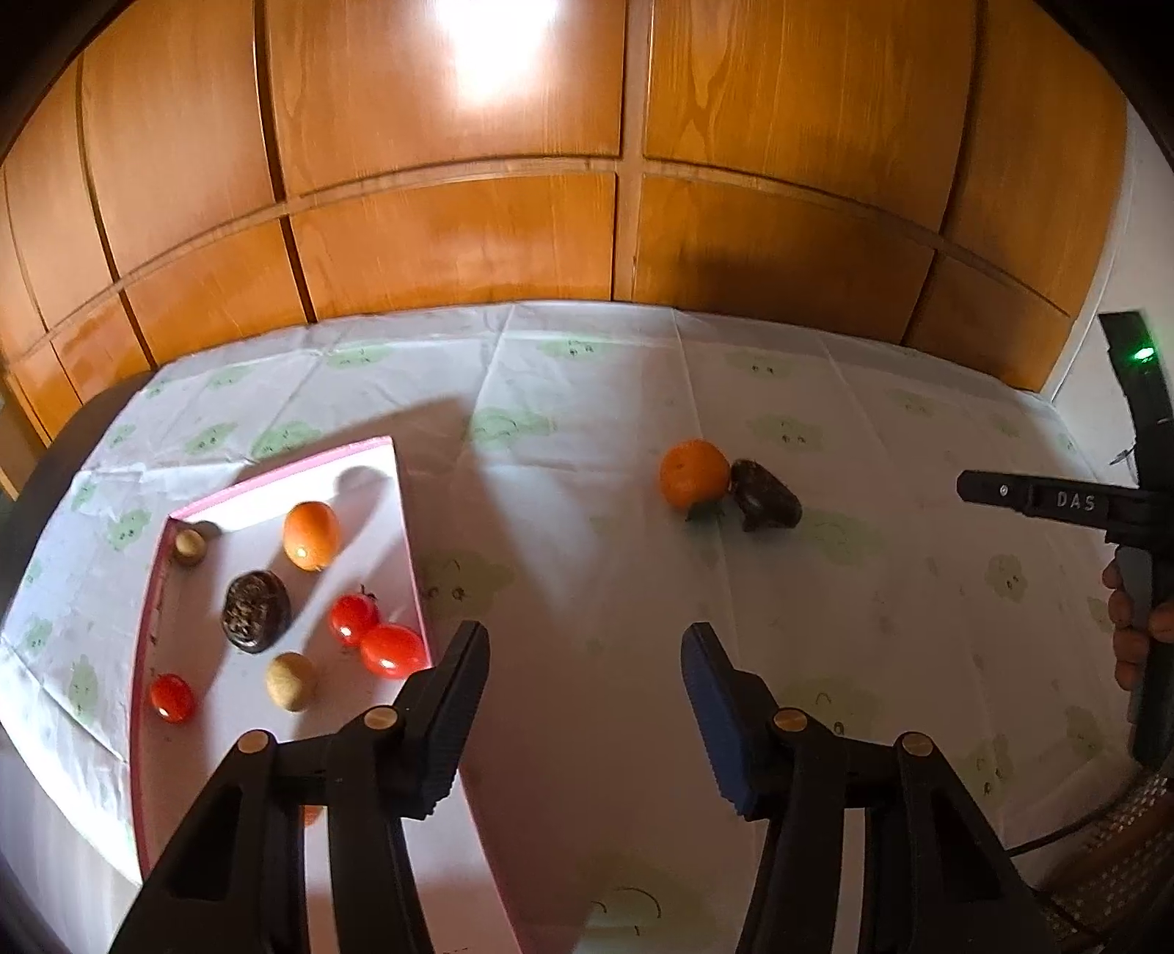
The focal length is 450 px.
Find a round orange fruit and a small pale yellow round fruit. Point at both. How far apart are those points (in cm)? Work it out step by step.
Round orange fruit: pixel (695, 472), depth: about 24.0 cm
Small pale yellow round fruit: pixel (291, 677), depth: about 16.1 cm
Offset in the image plane: about 21.4 cm
Depth offset = 24.0 - 16.1 = 7.9 cm
Straight-line distance = sqrt(offset in the image plane^2 + depth offset^2) = sqrt(21.4^2 + 7.9^2) = 22.8 cm
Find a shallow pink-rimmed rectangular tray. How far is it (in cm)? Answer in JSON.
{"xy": [356, 478], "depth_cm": 25.9}
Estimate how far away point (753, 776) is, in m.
0.065
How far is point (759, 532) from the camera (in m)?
0.254
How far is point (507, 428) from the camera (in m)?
0.302
